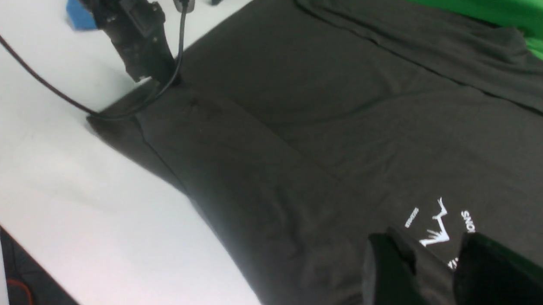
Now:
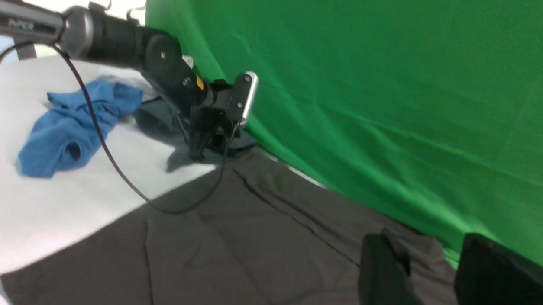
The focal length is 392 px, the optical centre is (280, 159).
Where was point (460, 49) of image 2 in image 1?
out of view
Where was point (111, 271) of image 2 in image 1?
[182, 102]
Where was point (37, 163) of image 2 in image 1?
[85, 16]
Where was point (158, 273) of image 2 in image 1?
[225, 100]
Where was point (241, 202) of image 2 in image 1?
[295, 24]
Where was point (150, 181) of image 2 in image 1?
[198, 16]
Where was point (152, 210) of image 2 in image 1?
[207, 44]
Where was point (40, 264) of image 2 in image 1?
[117, 104]
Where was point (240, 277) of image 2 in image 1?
[305, 94]
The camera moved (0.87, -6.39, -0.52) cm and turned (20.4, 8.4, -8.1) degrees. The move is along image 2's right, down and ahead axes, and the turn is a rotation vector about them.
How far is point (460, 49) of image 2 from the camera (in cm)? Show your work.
Same point in image 1: out of view, so can't triangulate
Depth ≈ 58.7 cm
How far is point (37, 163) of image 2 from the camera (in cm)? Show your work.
Same point in image 1: (85, 16)
Lens distortion: small
With the camera's turn undone = (85, 16) rotated by (-20.4, -8.4, 8.1) degrees = (39, 126)
Disparity in y = 126 - 163 = -37 px
Pixels from centre = 126 - 159 = -33 px
Depth = (focal length · move down - pixels from centre · move ahead) / disparity = (392 · (-6.39) - (-33) · (-0.52)) / (-37) = (-2504.88 - 17.16) / (-37) = -2522.04 / (-37) = 68.2 cm
